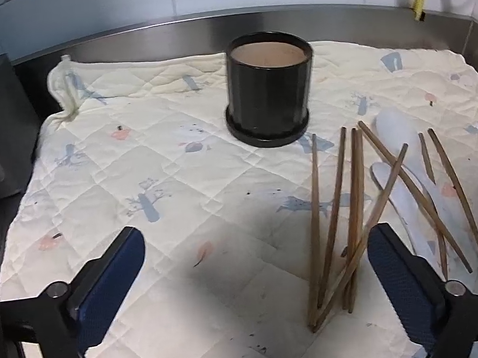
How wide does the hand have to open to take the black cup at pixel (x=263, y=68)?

9.4 centimeters

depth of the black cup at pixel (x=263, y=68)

29.2 centimeters

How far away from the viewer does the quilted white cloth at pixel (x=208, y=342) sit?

19.9 centimeters

